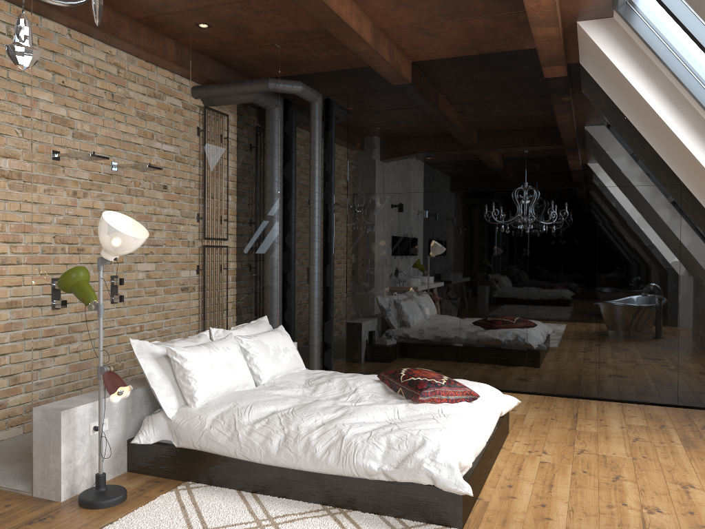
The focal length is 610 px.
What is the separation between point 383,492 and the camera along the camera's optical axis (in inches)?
124

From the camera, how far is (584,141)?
577 cm

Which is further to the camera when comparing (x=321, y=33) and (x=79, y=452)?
(x=321, y=33)

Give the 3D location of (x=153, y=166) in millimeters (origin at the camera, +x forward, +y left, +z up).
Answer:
(4265, 1392, 685)

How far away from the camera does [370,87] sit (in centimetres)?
655

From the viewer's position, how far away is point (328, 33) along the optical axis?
18.3 feet

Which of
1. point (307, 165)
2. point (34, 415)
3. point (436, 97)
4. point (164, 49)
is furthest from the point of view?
point (307, 165)

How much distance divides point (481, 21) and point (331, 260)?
287cm

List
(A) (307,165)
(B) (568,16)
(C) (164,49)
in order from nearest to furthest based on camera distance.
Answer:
1. (C) (164,49)
2. (B) (568,16)
3. (A) (307,165)

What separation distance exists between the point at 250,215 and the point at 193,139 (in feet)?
3.26

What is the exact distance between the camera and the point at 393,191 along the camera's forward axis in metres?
6.47

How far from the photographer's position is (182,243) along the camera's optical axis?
4.58 m

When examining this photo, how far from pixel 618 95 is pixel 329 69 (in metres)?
2.97

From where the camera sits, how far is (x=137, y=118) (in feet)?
13.5

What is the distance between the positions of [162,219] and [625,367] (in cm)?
430

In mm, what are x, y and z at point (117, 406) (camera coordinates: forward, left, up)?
(3691, 1421, -855)

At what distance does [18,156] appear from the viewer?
14.7 feet

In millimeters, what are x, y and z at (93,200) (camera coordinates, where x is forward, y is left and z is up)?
(3761, 1597, 397)

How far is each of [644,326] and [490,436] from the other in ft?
8.32

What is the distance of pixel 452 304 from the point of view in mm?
6258

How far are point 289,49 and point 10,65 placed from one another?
2542 millimetres

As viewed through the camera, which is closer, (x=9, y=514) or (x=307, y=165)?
(x=9, y=514)

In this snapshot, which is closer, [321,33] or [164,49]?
[164,49]
